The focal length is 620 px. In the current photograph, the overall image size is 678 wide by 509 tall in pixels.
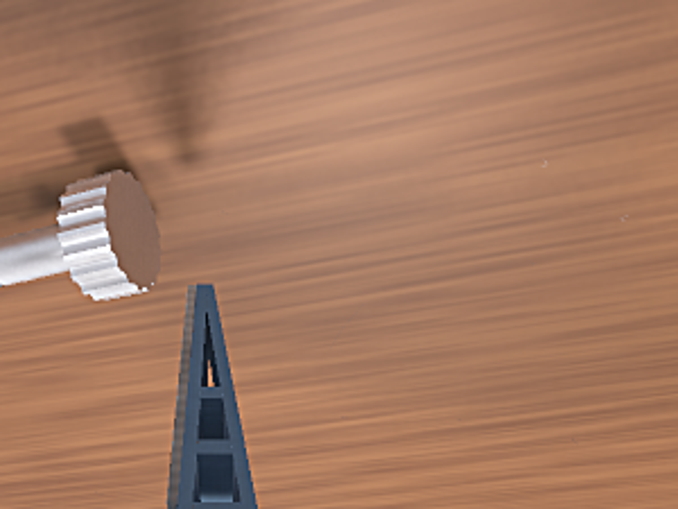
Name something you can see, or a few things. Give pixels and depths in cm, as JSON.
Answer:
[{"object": "bolt", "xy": [91, 238], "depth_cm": 10.5}]

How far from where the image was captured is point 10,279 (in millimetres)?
116

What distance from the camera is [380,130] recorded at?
0.389 ft

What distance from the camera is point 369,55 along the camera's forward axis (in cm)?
10.7

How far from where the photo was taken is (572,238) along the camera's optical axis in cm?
14.3

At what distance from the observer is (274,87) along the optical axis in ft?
0.361

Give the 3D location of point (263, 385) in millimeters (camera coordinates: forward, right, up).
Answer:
(174, -21, -36)

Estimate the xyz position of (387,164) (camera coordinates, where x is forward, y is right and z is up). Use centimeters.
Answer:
(12.4, 0.9, 1.8)

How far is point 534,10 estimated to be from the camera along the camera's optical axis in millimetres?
105

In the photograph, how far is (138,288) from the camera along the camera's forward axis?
11.3 cm

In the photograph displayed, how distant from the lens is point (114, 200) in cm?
10.9
